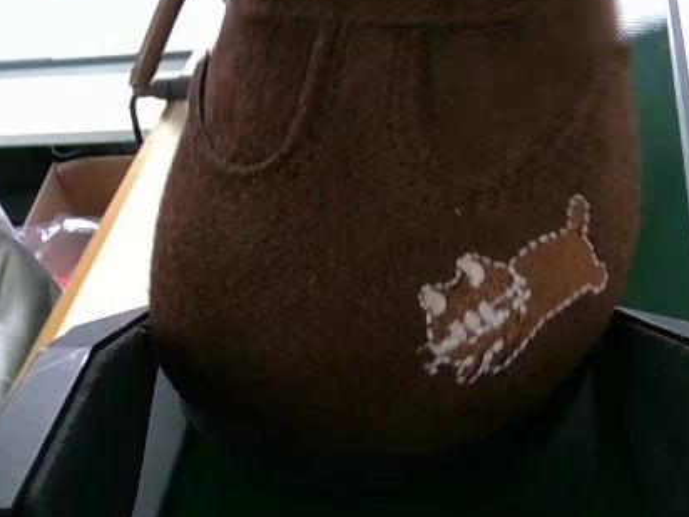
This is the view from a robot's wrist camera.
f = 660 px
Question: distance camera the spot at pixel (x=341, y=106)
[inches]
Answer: roughly 2.8 in

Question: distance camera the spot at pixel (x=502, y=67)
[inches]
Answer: roughly 2.8 in

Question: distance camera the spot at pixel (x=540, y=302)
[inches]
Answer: roughly 3.0 in

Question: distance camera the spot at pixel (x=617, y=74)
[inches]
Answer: roughly 3.0 in

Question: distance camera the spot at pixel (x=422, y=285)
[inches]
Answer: roughly 2.9 in

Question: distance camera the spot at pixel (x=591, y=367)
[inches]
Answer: roughly 3.8 in

